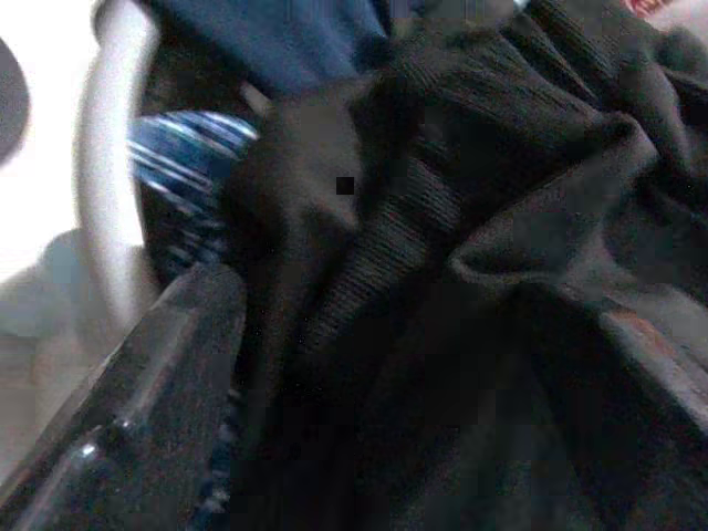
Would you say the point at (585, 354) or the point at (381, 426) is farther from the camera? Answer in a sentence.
Comparing the point at (381, 426) and the point at (585, 354), the more distant object is the point at (381, 426).
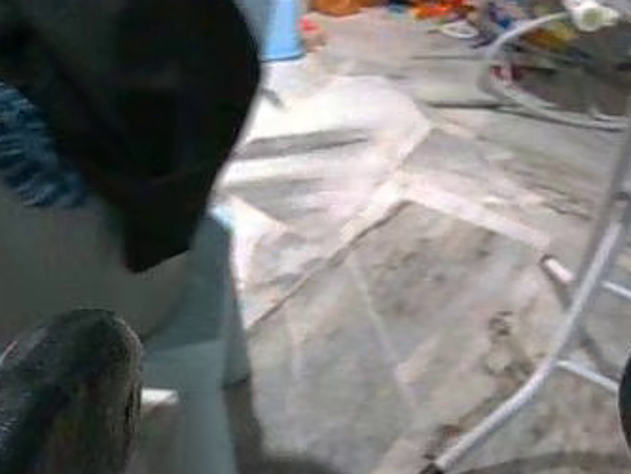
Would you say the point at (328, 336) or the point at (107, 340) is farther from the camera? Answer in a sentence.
Comparing the point at (107, 340) and the point at (328, 336), the more distant object is the point at (328, 336).
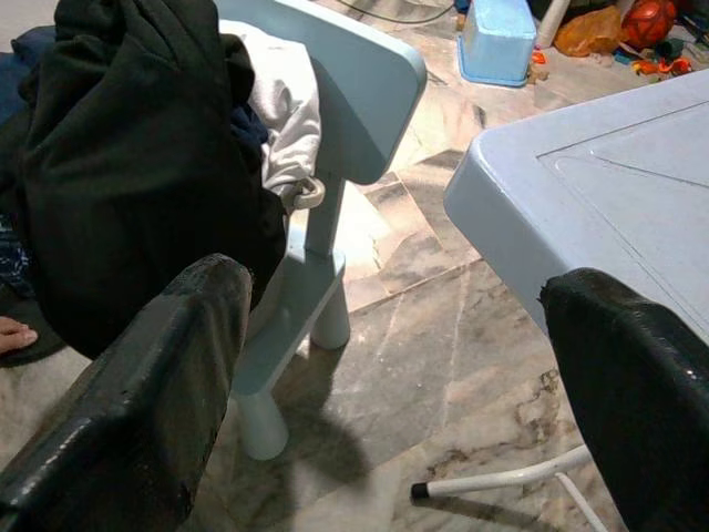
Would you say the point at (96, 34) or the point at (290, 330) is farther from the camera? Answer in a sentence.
Comparing the point at (290, 330) and the point at (96, 34), the more distant object is the point at (290, 330).
